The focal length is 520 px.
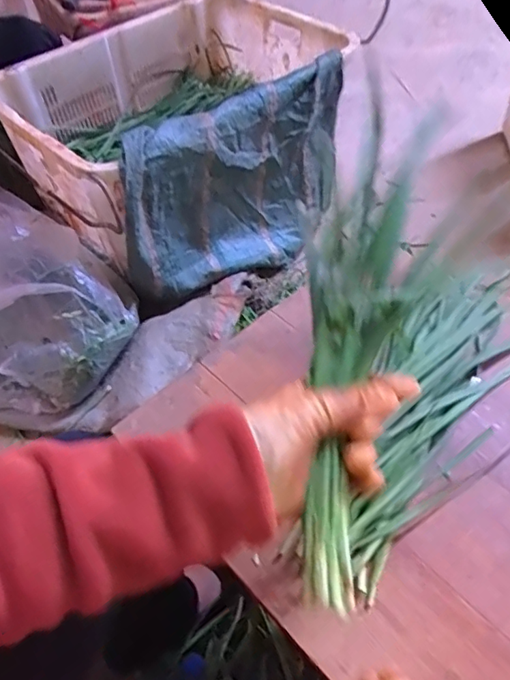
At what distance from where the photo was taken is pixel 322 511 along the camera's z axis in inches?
11.94

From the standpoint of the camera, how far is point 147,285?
3.225 ft

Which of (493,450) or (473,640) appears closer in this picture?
(473,640)

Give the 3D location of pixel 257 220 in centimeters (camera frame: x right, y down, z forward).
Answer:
(0.4, -24.8, 108.4)

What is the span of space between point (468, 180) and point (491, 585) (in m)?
1.253

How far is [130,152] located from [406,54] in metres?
1.311

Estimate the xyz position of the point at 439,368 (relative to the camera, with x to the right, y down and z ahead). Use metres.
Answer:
(0.185, 0.029, 0.529)

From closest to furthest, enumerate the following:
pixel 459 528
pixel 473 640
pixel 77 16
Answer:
pixel 473 640
pixel 459 528
pixel 77 16

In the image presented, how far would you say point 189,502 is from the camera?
0.925 feet

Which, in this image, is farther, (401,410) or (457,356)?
(457,356)

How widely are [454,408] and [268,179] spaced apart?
0.677 m

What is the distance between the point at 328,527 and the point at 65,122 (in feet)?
3.763

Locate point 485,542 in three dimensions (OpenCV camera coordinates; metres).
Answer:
(0.195, 0.172, 0.445)

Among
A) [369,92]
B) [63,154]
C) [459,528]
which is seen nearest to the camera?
[459,528]

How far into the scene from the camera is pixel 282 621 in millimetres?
415

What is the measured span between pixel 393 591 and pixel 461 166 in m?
1.337

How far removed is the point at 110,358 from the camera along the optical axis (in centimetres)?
90.4

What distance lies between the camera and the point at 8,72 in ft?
3.324

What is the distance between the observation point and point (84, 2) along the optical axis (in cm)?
114.2

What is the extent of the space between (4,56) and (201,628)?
108.0 centimetres

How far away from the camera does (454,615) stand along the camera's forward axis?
0.412 m

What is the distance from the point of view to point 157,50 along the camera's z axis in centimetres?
120.7

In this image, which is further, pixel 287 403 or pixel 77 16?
pixel 77 16
